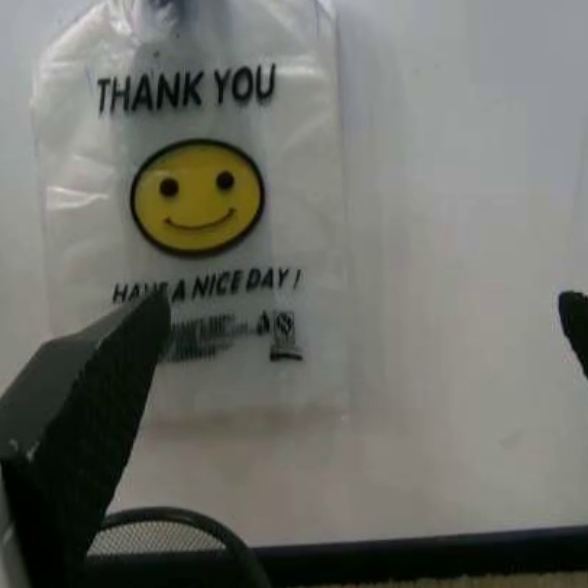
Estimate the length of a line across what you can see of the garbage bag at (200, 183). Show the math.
True size ≈ 31.6 cm
Endpoints: (40, 192), (344, 176)
Size in the image = sqrt((344 - 40)^2 + (192 - 176)^2) = 304 px
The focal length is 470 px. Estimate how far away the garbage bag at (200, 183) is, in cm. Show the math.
Distance = focal length * true size / size in the image = 470 * 31.6 / 304 = 48.9 cm
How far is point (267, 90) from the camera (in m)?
0.47
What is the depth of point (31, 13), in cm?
46.1
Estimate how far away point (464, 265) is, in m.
0.51
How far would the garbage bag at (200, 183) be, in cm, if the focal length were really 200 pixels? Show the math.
Distance = focal length * true size / size in the image = 200 * 31.6 / 304 = 20.8 cm
